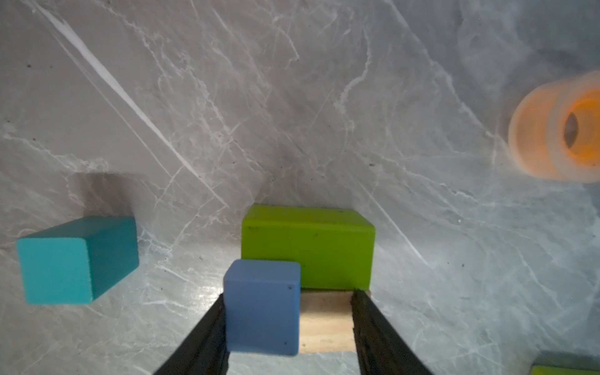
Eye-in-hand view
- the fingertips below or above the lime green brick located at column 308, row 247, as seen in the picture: below
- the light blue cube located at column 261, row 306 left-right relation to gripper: left
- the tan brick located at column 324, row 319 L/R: right
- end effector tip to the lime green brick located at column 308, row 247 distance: 2.4 cm
